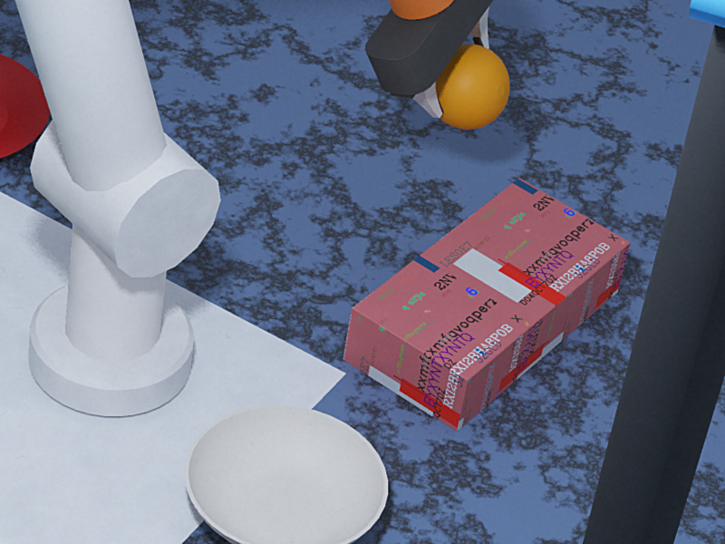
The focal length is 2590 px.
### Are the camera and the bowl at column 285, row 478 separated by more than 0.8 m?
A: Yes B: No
A

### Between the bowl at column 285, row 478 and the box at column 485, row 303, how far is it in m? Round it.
0.2 m

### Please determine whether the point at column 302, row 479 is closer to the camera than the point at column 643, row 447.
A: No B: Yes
A

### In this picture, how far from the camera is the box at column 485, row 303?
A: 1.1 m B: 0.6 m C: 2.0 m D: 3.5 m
C

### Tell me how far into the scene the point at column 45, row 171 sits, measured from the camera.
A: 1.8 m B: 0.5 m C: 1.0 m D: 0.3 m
A

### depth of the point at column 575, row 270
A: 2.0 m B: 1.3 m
A

